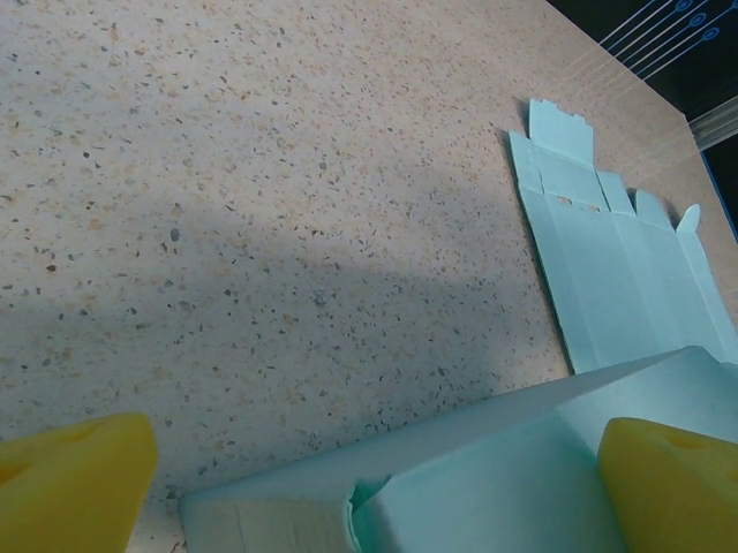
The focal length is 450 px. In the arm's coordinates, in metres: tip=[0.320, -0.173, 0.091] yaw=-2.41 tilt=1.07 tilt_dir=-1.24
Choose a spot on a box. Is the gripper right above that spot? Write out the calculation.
Box: pixel (484, 472)
Spot straight below the gripper: (375, 440)
Offset right in the image ≈ 0.010 m
Offset up in the image ≈ -0.007 m
Image right, in the arm's axes = (cos(yaw), sin(yaw)) = (cos(-2.41), sin(-2.41)) = (-0.744, -0.668)
Image up, in the arm's axes = (-sin(yaw), cos(yaw)) = (0.668, -0.744)
Move = offset right × image right + offset up × image up = 0.010 × (-0.744, -0.668) + (-0.007) × (0.668, -0.744) = (-0.012, -0.001) m
Target = tip + move = (0.320, -0.173) + (-0.012, -0.001) = (0.308, -0.174) m
Length of the move = √((-0.012)² + (-0.001)²) = 0.012 m
Lined up (within 0.02 m)? 0.012 < 0.02, so yes
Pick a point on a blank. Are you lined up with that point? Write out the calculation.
Blank: pixel (623, 278)
Spot straight below the gripper: (375, 440)
Offset right in the image ≈ 0.305 m
Offset up in the image ≈ 0.157 m
Image right, in the arm's axes = (cos(yaw), sin(yaw)) = (cos(-2.41), sin(-2.41)) = (-0.744, -0.668)
Image up, in the arm's axes = (-sin(yaw), cos(yaw)) = (0.668, -0.744)
Move = offset right × image right + offset up × image up = 0.305 × (-0.744, -0.668) + 0.157 × (0.668, -0.744) = (-0.122, -0.321) m
Target = tip + move = (0.320, -0.173) + (-0.122, -0.321) = (0.198, -0.494) m
Length of the move = √((-0.122)² + (-0.321)²) = 0.343 m
Lined up (within 0.02 m)? 0.343 ≥ 0.02, so no
